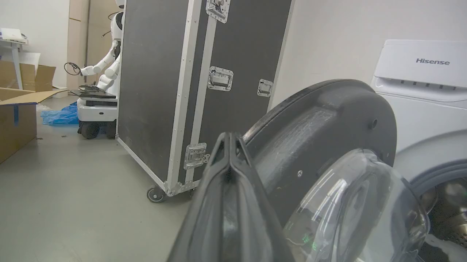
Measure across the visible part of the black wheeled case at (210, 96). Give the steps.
True size: about 98.4 cm
Endpoints: (120, 91), (269, 100)
Size in the image = sqrt((269 - 120)^2 + (100 - 91)^2) = 149 px
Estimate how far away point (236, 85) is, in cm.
91.1
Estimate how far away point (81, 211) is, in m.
0.84
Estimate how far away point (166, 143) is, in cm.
82.8
